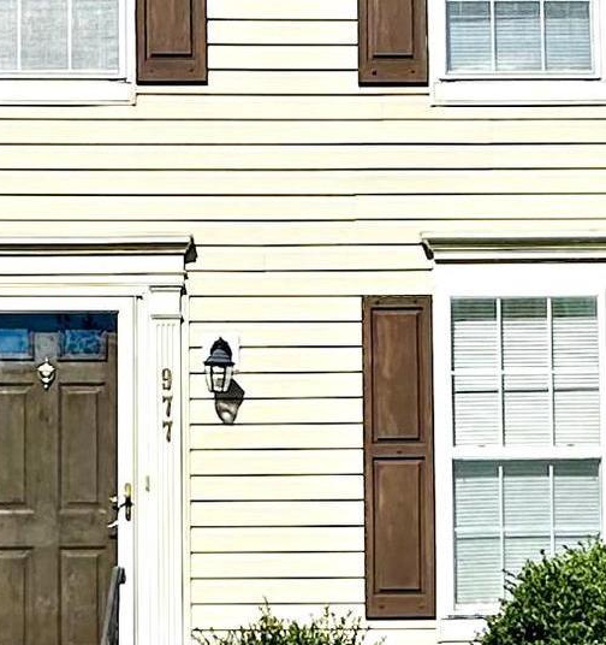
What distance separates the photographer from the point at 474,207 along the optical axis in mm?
8338

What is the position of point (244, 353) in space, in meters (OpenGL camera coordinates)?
(-0.28, -0.15, -8.31)

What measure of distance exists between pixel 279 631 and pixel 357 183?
2.24 metres

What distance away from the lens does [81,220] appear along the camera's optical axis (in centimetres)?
829

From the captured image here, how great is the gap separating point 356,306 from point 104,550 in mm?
1673

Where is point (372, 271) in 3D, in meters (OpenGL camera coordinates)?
(0.34, 0.25, -8.33)

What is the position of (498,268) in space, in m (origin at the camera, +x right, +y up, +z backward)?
(0.95, 0.26, -8.33)

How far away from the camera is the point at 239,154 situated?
8.35 m

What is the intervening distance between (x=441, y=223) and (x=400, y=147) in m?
0.42

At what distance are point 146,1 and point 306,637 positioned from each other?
10.3 feet

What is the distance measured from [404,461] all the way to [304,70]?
1956mm

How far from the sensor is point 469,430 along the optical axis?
8.29 metres

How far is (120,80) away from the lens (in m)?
8.36

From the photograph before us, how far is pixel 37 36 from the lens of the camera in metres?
8.38

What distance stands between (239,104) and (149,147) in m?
0.49

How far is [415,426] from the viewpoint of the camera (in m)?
8.24

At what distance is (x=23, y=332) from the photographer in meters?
8.32

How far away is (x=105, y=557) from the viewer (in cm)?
822
